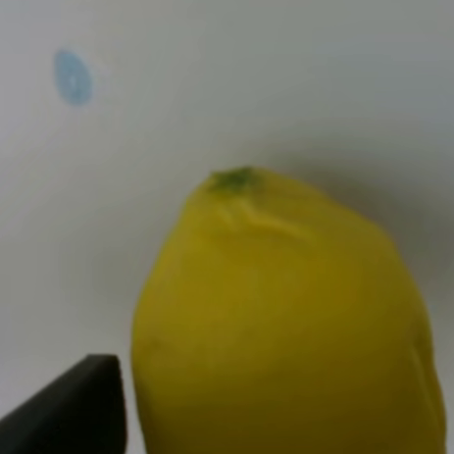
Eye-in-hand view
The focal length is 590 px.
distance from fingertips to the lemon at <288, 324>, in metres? 0.025
